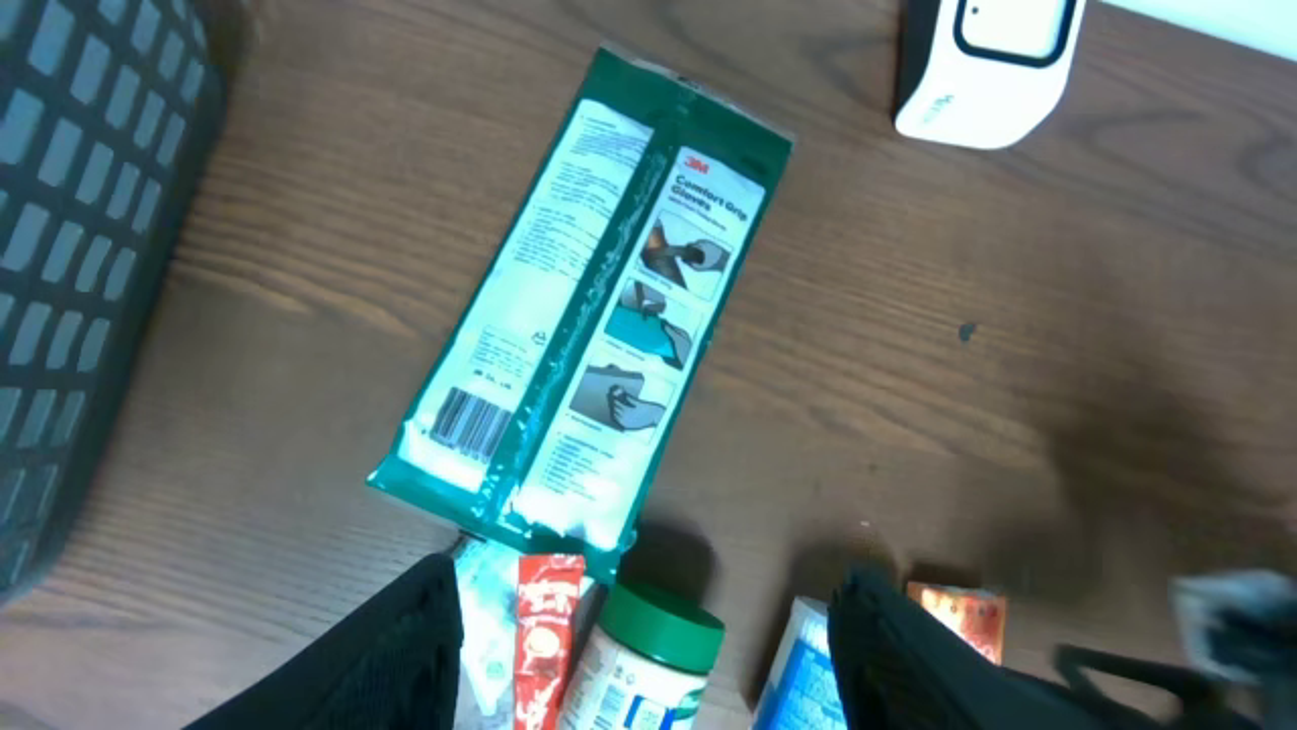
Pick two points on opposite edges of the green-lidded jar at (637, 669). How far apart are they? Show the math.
Real size ≈ 6.3 cm
Edge pixels: (583, 649), (701, 693)
Size in pixels = √((701 − 583)² + (693 − 649)²) = 126 px
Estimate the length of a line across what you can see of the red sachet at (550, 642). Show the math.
Real size ≈ 2.7 cm
Edge pixels: (518, 641), (570, 643)
Size in pixels = √((570 − 518)² + (643 − 641)²) = 52 px
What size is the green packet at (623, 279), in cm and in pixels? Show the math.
Real size ≈ 30.2 cm
Edge pixels: (486, 537), (720, 99)
Size in pixels = √((720 − 486)² + (537 − 99)²) = 497 px
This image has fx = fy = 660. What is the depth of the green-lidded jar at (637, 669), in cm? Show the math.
Distance = focal length × real size ÷ size in pixels = 660 × 6.3 ÷ 126 = 33.0 cm
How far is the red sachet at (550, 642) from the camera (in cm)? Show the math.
Distance = focal length × real size ÷ size in pixels = 660 × 2.7 ÷ 52 = 34.3 cm
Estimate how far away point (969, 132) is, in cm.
42.9
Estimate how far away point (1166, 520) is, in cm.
43.6
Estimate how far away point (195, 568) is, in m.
0.36
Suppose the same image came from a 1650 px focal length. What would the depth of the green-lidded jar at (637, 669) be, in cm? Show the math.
Distance = focal length × real size ÷ size in pixels = 1650 × 6.3 ÷ 126 = 82.5 cm
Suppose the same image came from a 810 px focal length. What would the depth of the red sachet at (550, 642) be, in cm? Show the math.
Distance = focal length × real size ÷ size in pixels = 810 × 2.7 ÷ 52 = 42.1 cm
